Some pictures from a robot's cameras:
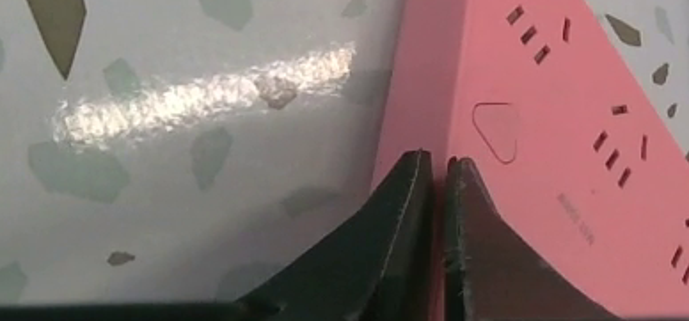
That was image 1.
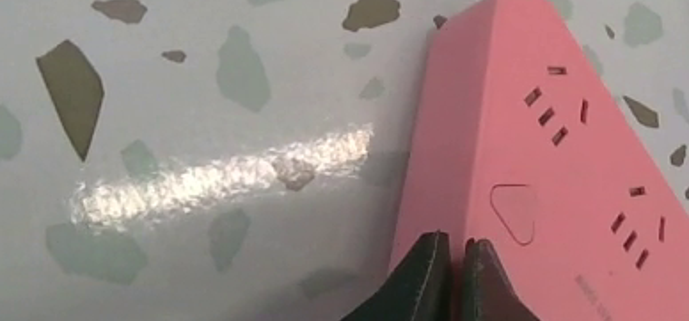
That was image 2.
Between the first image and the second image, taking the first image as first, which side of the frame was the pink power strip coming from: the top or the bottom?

the top

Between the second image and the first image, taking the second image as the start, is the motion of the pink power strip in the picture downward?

no

